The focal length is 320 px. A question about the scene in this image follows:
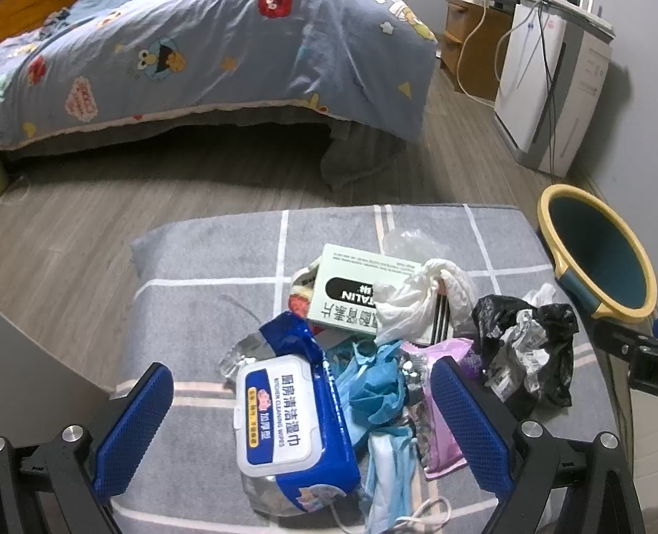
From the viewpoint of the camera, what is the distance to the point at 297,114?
69.6 cm

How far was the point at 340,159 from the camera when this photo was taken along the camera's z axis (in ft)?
2.543

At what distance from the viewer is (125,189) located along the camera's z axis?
79.1 centimetres

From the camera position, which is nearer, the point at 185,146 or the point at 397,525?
the point at 397,525

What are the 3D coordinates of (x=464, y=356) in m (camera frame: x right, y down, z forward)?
(0.106, 0.068, 0.225)

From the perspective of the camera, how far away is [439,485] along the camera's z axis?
0.208m

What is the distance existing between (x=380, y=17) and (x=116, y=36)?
2.202ft

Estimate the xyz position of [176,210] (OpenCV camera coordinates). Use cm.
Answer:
(-38.0, -14.4, 73.1)

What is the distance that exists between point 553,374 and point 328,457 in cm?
22.9

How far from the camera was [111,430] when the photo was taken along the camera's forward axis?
2.39 inches

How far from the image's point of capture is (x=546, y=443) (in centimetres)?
5.7

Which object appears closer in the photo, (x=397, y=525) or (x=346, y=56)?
(x=397, y=525)

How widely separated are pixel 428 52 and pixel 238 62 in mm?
413

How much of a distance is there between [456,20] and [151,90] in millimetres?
1500

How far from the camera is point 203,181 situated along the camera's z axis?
80.5cm

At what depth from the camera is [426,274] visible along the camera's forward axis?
0.252 m

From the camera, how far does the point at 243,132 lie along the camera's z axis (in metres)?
0.967

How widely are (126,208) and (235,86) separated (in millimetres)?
440

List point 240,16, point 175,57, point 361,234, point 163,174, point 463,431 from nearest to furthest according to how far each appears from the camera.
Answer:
1. point 463,431
2. point 361,234
3. point 240,16
4. point 175,57
5. point 163,174

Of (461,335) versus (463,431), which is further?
(461,335)

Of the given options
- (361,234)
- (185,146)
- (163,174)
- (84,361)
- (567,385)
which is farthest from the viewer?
(185,146)

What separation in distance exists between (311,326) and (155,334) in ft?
0.525

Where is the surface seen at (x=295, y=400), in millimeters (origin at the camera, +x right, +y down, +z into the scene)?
(-23, 95, 215)
